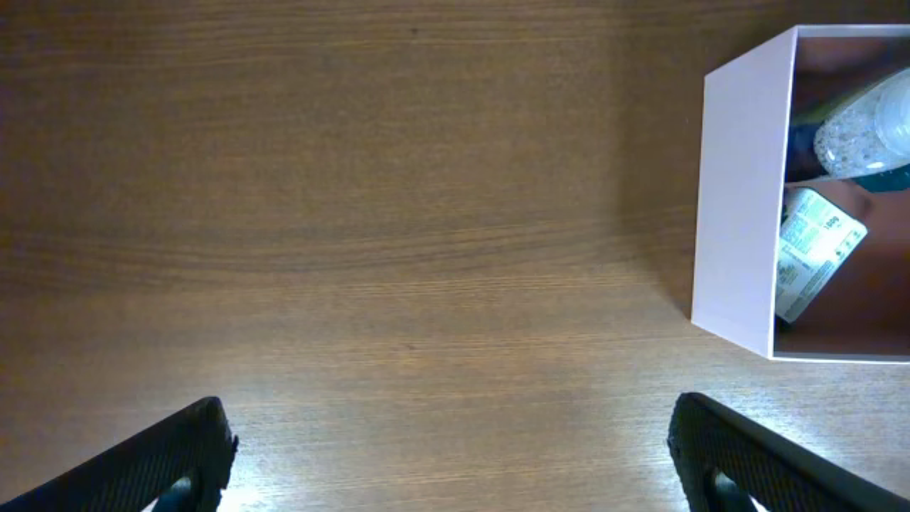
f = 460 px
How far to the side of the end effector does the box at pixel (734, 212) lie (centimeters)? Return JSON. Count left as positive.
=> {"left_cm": -18.3}
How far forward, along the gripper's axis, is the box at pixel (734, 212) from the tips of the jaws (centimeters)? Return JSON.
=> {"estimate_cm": 21.5}
